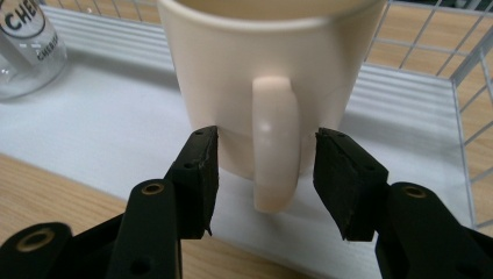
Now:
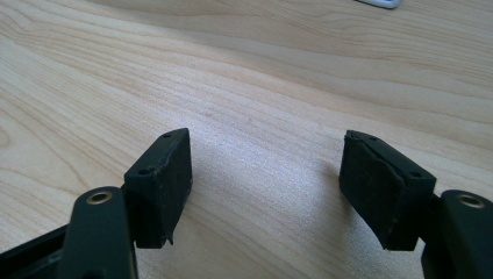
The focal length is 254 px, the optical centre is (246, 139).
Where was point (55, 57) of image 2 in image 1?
out of view
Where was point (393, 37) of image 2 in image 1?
out of view
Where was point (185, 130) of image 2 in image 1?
on the gripper
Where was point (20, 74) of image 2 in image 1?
out of view
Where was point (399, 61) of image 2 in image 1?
out of view
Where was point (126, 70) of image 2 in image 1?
out of view
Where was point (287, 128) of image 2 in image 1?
out of view
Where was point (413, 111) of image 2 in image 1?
out of view
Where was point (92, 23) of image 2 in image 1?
out of view
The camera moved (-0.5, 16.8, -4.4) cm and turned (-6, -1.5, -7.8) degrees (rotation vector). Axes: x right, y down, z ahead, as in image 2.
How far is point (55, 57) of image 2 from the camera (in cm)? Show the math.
Match in image 1: out of view, so can't triangulate
Depth ≈ 14.1 cm
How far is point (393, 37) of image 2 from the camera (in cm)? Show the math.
Match in image 1: out of view, so can't triangulate
Depth ≈ 15.0 cm
